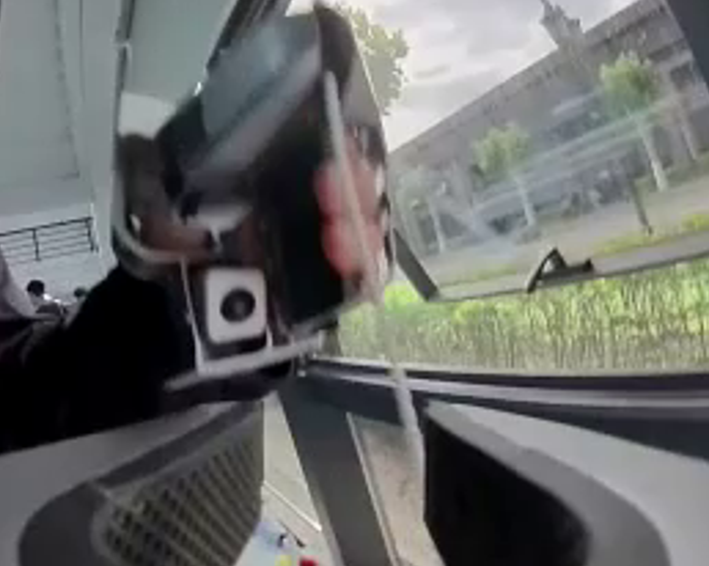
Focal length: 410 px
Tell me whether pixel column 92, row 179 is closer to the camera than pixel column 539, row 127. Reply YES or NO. NO.
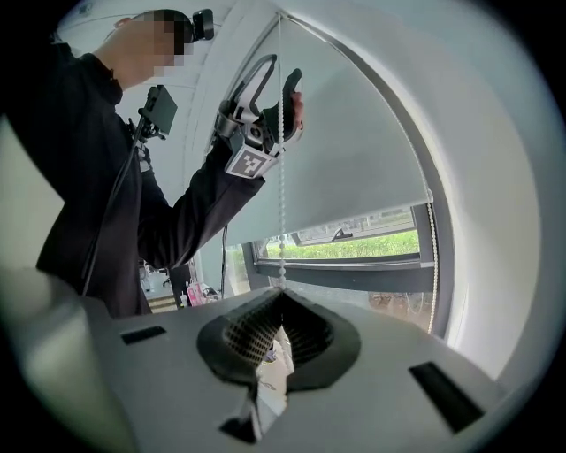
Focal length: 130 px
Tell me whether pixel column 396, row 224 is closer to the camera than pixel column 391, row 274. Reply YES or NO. NO.
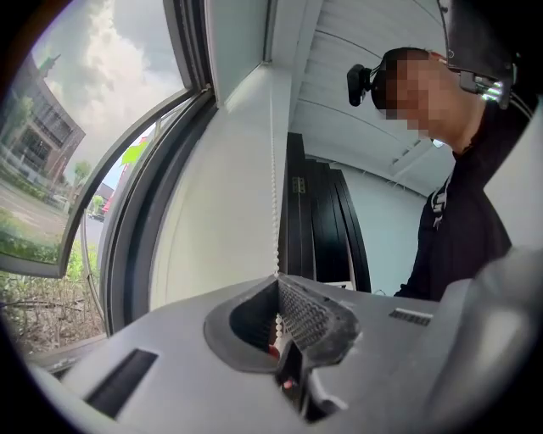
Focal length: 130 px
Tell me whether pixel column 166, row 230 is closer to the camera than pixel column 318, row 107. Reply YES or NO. YES.
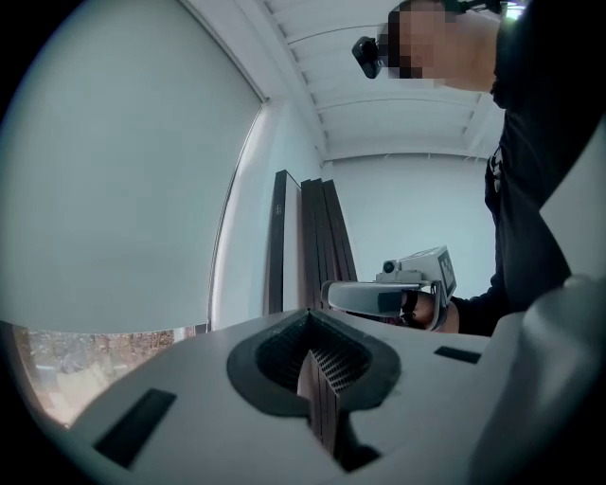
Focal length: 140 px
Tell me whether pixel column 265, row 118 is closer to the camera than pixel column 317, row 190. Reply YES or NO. NO.
